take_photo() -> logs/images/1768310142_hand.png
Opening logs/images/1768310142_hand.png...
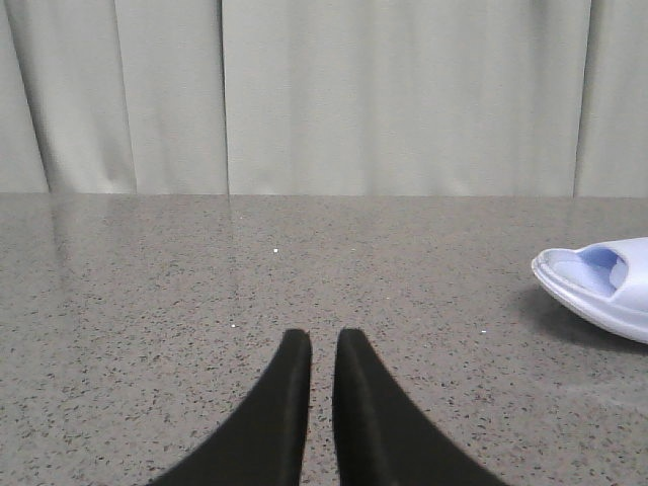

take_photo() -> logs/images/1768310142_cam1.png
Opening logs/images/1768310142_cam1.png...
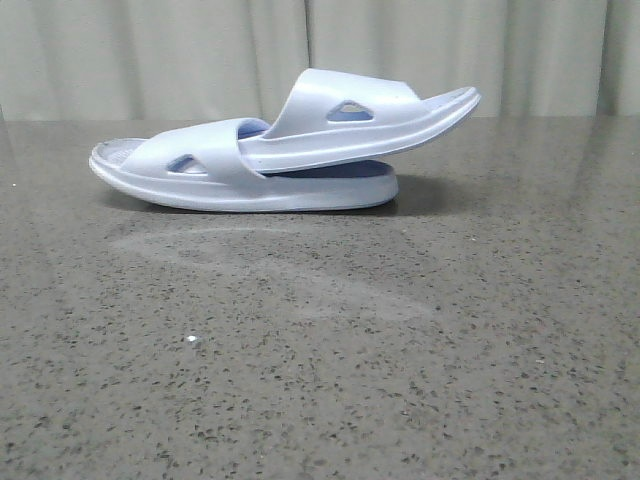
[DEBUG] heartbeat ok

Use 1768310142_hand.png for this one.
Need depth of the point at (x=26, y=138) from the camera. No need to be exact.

0.62 metres

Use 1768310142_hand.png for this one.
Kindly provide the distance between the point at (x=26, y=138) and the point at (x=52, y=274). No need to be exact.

0.29 metres

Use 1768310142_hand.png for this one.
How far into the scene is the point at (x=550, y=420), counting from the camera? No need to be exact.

0.25 metres

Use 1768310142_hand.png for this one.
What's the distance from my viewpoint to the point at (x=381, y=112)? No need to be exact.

0.60 metres

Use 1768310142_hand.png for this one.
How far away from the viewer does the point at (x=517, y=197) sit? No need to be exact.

0.62 metres

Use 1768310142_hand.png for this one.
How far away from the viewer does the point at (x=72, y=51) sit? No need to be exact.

0.58 metres

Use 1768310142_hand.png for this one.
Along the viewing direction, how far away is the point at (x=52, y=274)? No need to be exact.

0.42 metres

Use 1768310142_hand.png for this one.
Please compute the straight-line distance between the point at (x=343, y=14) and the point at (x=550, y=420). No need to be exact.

0.47 metres

